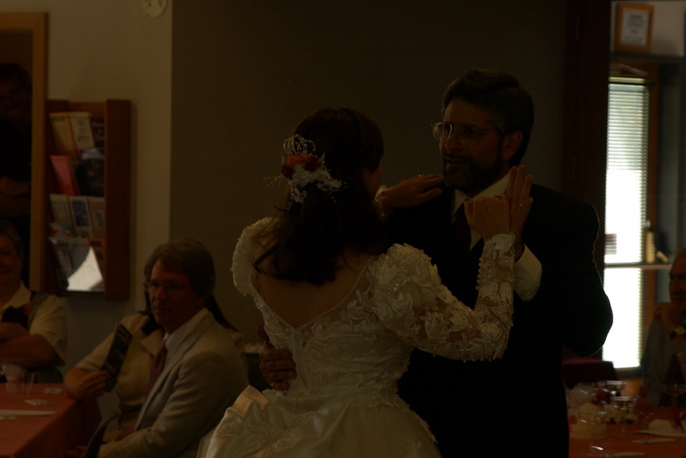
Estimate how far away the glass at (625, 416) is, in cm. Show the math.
Endpoints: (622, 395), (622, 433)
True span: about 12.3 cm
Span in the image = 433 - 395 = 38 px
Focal length: about 3080 px
Depth = focal length * true span / span in the image = 3080 * 12.3 / 38 = 996.9 cm
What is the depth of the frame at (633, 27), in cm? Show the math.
Endpoints: (633, 3), (633, 52)
True span: about 28.9 cm
Span in the image = 52 - 3 = 49 px
Depth = focal length * true span / span in the image = 3080 * 28.9 / 49 = 1816.6 cm
